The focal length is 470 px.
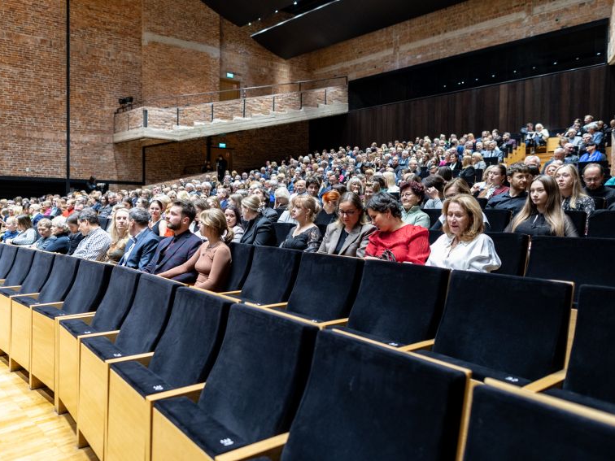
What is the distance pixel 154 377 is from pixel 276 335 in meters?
0.45

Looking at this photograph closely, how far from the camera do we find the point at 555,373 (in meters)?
1.10

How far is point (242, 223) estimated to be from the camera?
3.76 meters

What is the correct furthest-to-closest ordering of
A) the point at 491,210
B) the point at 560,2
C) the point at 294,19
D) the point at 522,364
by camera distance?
the point at 294,19, the point at 560,2, the point at 491,210, the point at 522,364

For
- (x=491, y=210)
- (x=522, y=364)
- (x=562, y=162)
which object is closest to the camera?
(x=522, y=364)

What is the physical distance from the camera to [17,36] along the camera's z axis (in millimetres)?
8977

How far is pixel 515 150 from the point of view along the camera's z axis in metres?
7.65

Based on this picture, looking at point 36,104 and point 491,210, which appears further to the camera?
point 36,104

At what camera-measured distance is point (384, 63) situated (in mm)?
11308

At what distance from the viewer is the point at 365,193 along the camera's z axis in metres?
3.66

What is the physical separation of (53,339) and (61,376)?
0.64 feet

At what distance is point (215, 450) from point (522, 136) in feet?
27.6

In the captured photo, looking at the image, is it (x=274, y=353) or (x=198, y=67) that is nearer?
(x=274, y=353)

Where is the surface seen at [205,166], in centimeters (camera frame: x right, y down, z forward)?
(-240, -151, 1110)

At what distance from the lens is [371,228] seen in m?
2.33

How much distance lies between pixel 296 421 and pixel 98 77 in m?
10.7

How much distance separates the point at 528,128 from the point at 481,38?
2959 mm

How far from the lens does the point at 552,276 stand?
1.82m

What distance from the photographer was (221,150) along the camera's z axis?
11.8 metres

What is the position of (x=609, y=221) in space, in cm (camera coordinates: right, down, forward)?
(140, -4, 223)

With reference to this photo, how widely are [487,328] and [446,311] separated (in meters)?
0.13

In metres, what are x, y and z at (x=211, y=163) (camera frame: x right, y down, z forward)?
(-2.36, -1.67, 11.63)

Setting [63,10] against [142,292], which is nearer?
[142,292]
